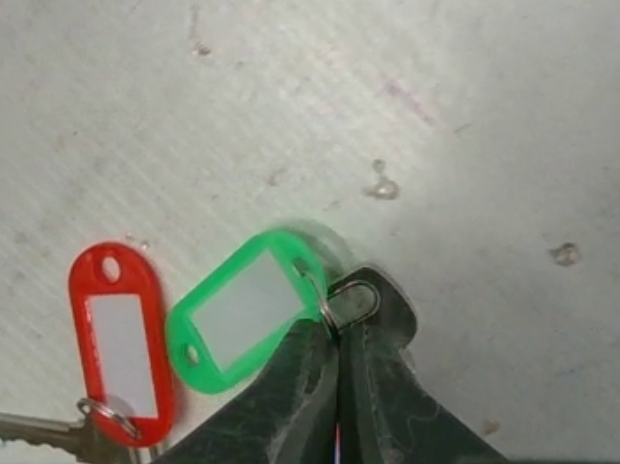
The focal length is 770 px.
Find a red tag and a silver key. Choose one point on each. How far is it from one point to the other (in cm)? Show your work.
Red tag: pixel (116, 282), depth ≈ 17.3 cm
Silver key: pixel (78, 438), depth ≈ 19.2 cm
Offset in the image plane ≈ 4.3 cm
Depth offset = 19.2 - 17.3 = 1.9 cm
Total distance = √(offset in the image plane² + depth offset²) = √(4.3² + 1.9²) = 4.7 cm
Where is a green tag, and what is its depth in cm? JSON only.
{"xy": [261, 291], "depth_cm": 16.2}
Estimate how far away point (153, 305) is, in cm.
17.2
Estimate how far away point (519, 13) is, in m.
0.134
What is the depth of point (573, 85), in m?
0.136
